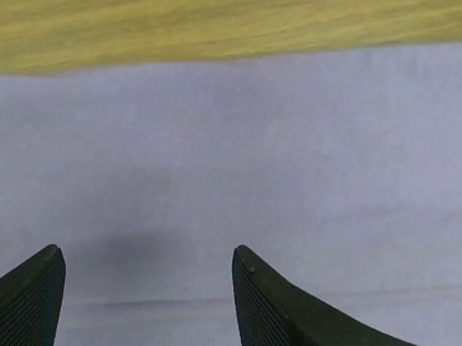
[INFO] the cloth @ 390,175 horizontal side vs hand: right
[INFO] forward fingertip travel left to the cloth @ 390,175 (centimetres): 5.4
